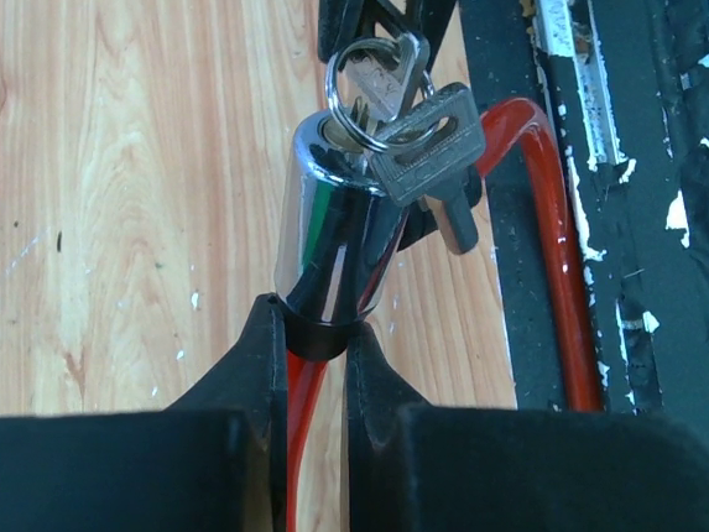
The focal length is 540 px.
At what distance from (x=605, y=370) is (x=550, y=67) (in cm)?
12.9

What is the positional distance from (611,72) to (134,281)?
235mm

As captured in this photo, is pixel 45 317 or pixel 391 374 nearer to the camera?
pixel 391 374

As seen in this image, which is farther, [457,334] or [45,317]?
[45,317]

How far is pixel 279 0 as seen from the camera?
0.261m

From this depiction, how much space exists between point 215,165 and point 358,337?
0.163 m

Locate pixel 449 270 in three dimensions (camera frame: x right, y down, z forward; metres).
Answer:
(0.040, 0.002, 0.228)

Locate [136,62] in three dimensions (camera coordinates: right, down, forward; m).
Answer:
(-0.114, -0.107, 0.272)

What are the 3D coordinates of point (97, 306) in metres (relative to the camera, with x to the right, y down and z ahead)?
(-0.127, 0.020, 0.257)

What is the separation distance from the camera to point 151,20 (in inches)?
10.77

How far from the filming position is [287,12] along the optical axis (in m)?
0.259

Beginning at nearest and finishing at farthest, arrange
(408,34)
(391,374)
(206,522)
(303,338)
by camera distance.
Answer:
(206,522), (408,34), (391,374), (303,338)

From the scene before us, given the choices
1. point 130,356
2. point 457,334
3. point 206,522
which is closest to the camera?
point 206,522

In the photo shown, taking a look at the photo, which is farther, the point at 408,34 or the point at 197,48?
the point at 197,48

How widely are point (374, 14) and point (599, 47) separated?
18.8 cm

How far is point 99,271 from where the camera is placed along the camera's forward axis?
10.21 inches

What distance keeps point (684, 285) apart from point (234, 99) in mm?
212

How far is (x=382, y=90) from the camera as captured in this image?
0.085 m

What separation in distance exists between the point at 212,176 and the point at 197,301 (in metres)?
0.061

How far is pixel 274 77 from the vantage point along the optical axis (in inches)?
10.06

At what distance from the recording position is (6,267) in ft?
0.885

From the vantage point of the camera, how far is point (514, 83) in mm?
253

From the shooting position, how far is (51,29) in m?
0.286
